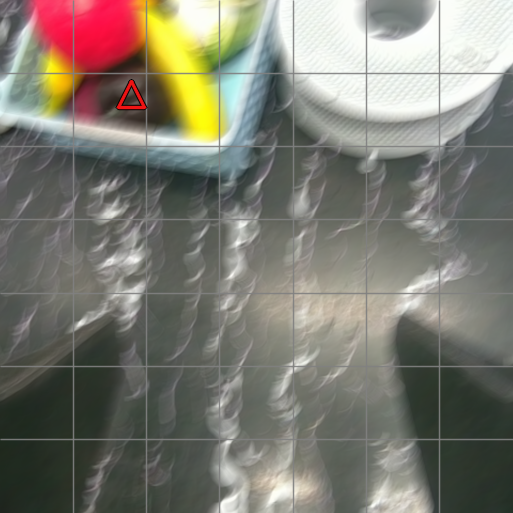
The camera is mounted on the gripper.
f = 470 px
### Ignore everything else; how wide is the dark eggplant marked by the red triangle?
About 2.5 inches

